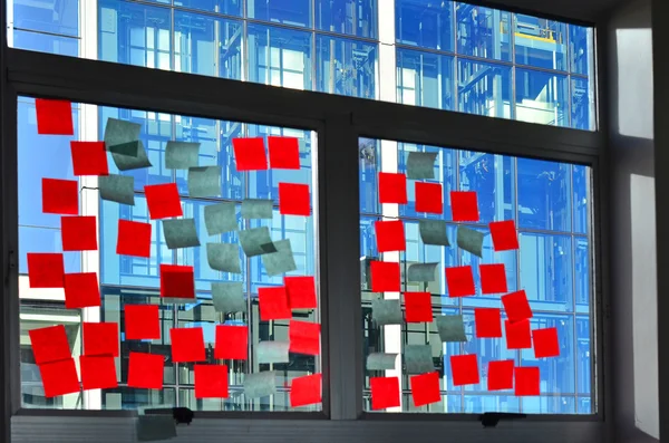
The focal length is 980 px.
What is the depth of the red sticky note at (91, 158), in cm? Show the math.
Edge pixels: (71, 158), (107, 158)
True size ≈ 9.0 cm
Size in the image = 107 − 71 = 36 px
Depth = focal length × true size ÷ size in the image = 980 × 9.0 ÷ 36 = 245.0 cm
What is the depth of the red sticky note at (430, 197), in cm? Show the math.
Edge pixels: (428, 182), (428, 213)
True size ≈ 9.2 cm
Size in the image = 213 − 182 = 31 px
Depth = focal length × true size ÷ size in the image = 980 × 9.2 ÷ 31 = 290.8 cm
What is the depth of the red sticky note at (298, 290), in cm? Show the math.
Edge pixels: (300, 275), (300, 309)
True size ≈ 9.2 cm
Size in the image = 309 − 275 = 34 px
Depth = focal length × true size ÷ size in the image = 980 × 9.2 ÷ 34 = 265.2 cm
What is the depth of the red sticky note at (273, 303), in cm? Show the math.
Edge pixels: (275, 286), (275, 320)
True size ≈ 9.2 cm
Size in the image = 320 − 286 = 34 px
Depth = focal length × true size ÷ size in the image = 980 × 9.2 ÷ 34 = 265.2 cm
